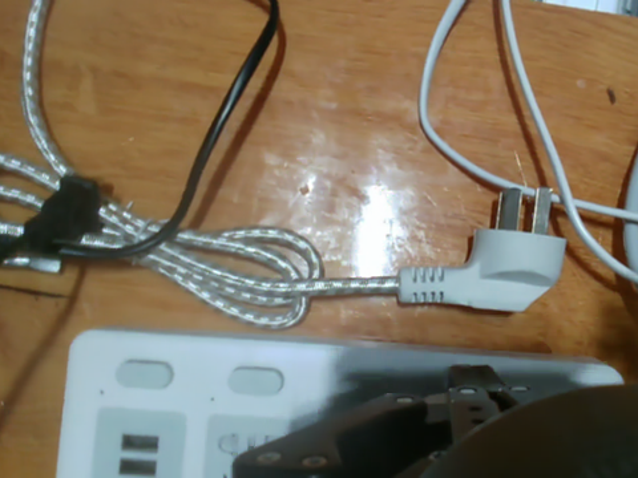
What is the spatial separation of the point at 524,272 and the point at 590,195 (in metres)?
0.060

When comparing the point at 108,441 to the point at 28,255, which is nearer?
the point at 108,441

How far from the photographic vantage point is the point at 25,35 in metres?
0.284

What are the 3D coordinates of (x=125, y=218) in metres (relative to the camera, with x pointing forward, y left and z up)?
(0.259, 0.080, 0.009)

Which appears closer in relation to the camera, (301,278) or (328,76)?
(301,278)

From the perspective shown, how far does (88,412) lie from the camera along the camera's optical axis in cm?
23.6

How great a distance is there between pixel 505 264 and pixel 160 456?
0.150 m

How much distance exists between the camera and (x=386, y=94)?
270 millimetres

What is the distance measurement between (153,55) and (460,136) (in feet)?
0.471

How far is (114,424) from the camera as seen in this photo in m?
0.235

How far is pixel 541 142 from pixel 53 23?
227 millimetres

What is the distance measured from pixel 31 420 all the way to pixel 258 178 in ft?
0.466

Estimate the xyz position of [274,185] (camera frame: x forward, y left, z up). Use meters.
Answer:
(0.270, 0.020, 0.024)

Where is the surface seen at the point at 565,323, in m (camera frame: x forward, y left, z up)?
(0.255, -0.108, -0.037)

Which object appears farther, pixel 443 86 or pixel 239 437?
pixel 443 86

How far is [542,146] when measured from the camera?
0.263 meters

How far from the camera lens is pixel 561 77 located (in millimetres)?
265

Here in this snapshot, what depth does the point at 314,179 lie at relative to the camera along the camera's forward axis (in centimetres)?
26.9

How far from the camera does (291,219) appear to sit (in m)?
0.269

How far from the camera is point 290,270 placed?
9.83 inches

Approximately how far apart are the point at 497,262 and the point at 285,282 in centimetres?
8.5
